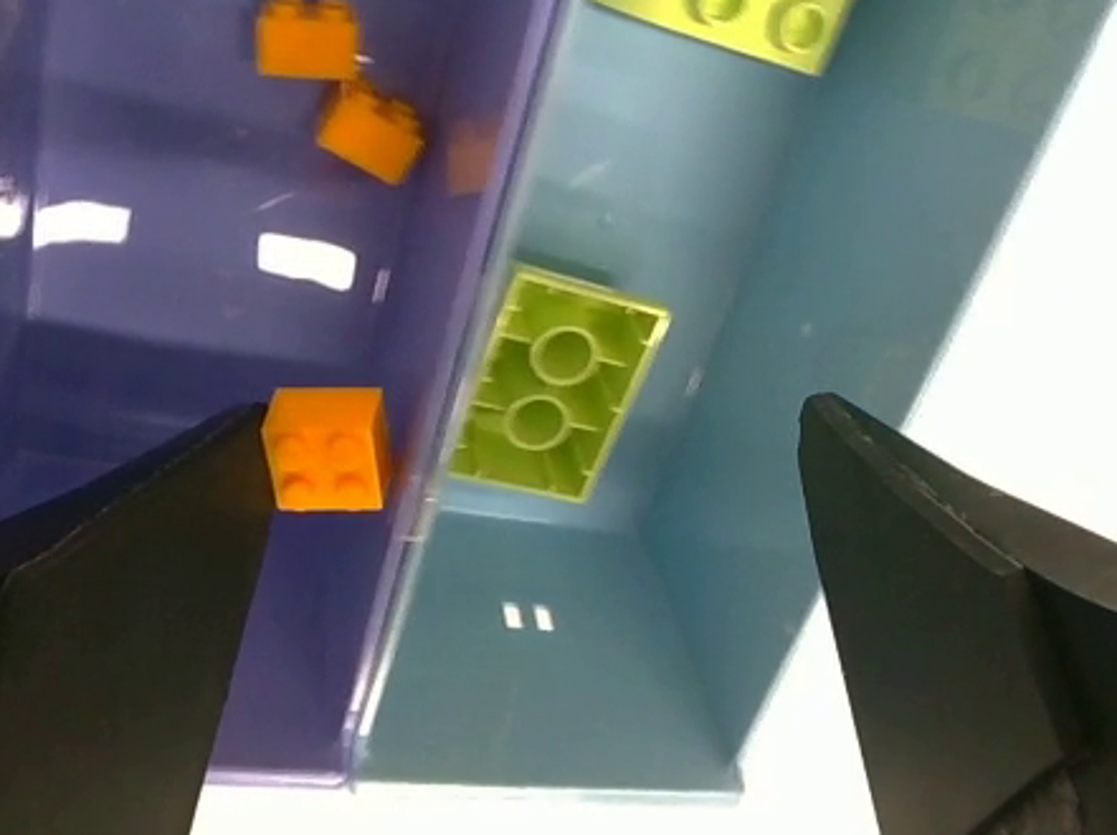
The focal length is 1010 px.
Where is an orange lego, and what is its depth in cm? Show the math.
Position in the image: (322, 431)
Endpoints: (325, 388), (325, 509)
Size in the image = 509 - 388 = 121 px
Actual size ≈ 1.8 cm
Distance from the camera = focal length * actual size / size in the image = 1010 * 1.8 / 121 = 15.0 cm
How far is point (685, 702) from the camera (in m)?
0.200
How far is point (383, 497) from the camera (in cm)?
15.0
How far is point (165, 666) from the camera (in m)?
0.109
